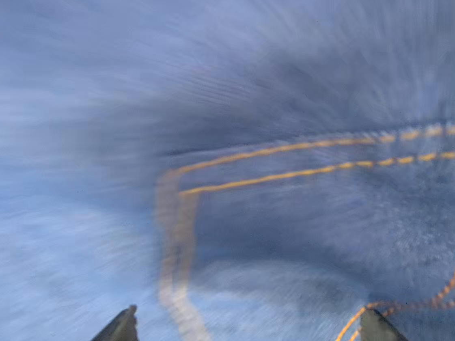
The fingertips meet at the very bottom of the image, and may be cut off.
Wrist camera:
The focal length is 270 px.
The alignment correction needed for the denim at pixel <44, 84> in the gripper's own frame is 8.5 cm to the left and 6.6 cm up.
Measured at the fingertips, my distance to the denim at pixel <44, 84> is 12.3 cm.
